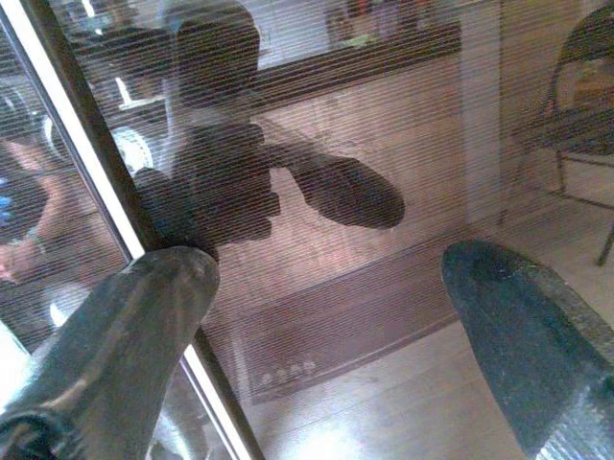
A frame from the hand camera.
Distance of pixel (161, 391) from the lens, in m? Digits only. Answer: 0.073
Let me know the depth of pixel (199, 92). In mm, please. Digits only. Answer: 87
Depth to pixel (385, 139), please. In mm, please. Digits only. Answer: 109
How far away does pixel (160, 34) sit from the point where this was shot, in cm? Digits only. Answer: 8.1
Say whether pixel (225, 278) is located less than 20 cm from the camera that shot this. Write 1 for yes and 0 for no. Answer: 1
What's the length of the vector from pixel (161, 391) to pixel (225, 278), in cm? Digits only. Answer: 4.3
